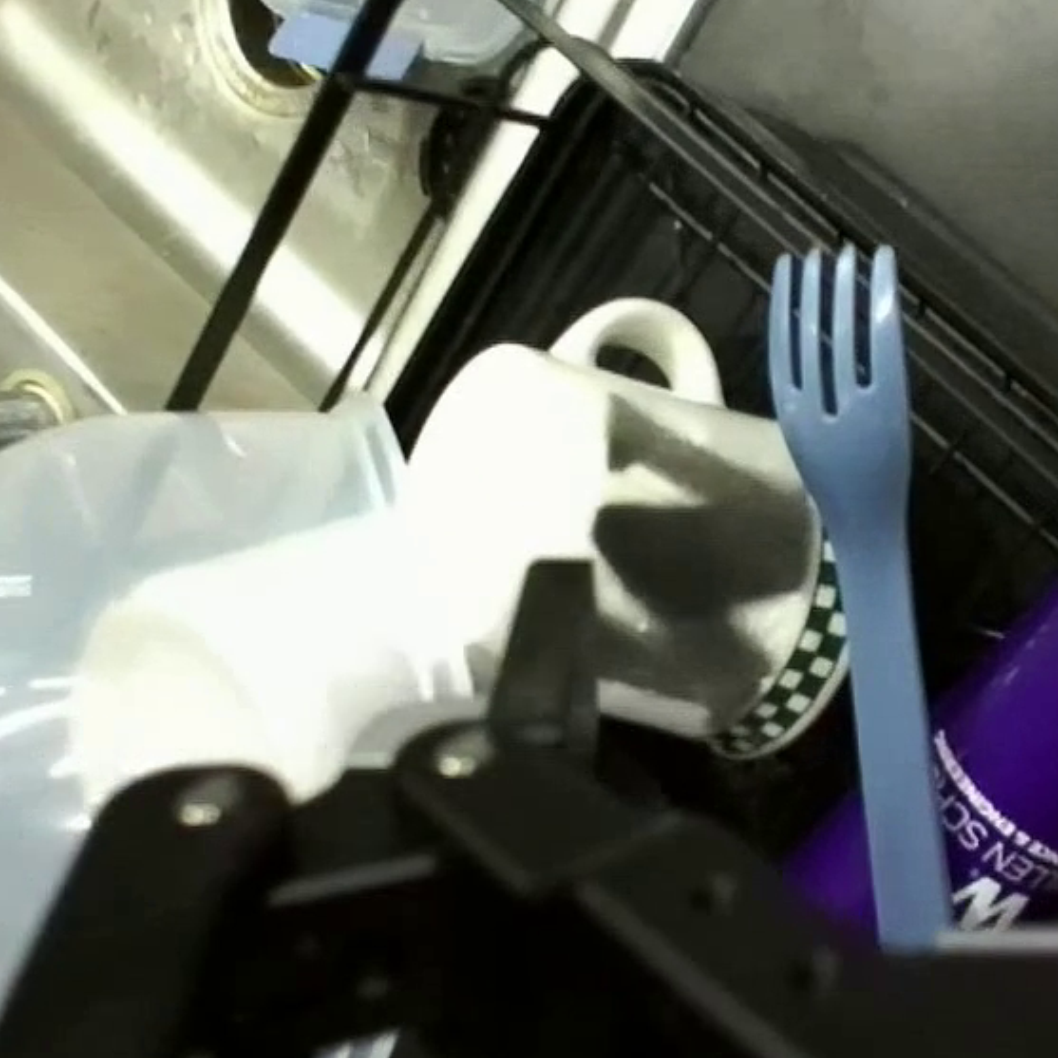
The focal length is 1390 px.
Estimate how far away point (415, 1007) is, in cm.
11.5
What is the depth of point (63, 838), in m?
0.267
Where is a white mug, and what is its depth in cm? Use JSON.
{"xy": [591, 466], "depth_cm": 28.7}
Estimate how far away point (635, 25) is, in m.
0.418
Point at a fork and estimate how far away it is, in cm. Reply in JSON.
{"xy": [836, 396], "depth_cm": 26.5}
